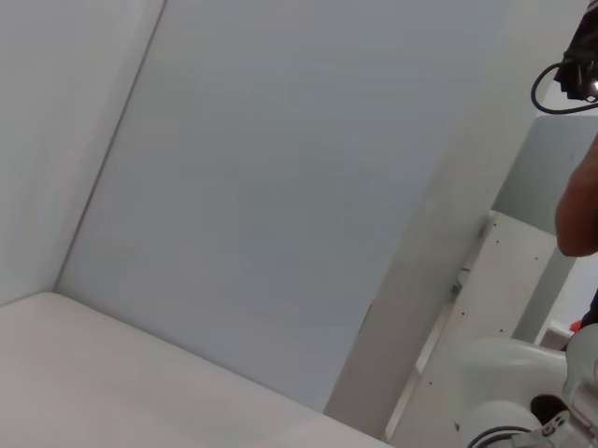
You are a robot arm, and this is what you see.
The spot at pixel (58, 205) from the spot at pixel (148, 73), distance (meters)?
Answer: 0.192 meters
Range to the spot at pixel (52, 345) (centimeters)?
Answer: 60.4 centimeters
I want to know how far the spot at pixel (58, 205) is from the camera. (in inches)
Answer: 25.9 inches
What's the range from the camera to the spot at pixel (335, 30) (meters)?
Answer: 0.679 meters
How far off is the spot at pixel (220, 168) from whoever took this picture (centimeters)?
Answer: 70.3 centimeters
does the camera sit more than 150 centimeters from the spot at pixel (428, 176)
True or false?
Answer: false
